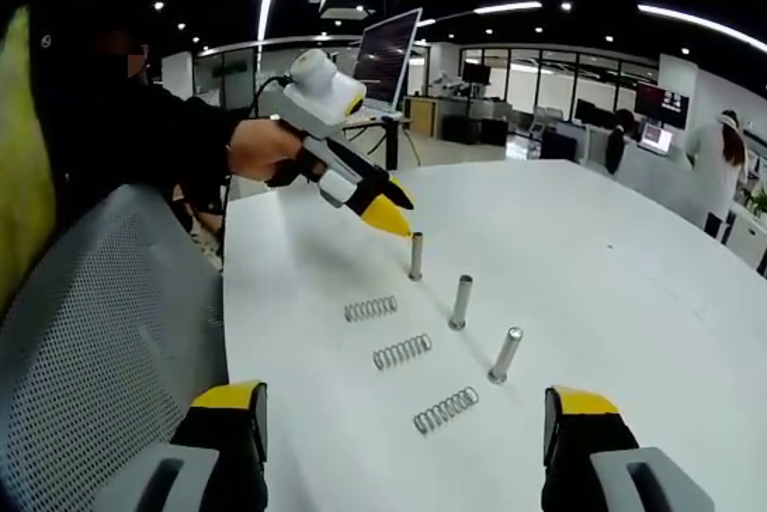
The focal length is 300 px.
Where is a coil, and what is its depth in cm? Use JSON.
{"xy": [367, 310], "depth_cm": 30.4}
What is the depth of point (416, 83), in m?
5.448
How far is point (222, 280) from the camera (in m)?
0.338
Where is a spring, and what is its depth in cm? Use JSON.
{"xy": [430, 419], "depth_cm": 20.2}
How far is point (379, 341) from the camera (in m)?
0.270
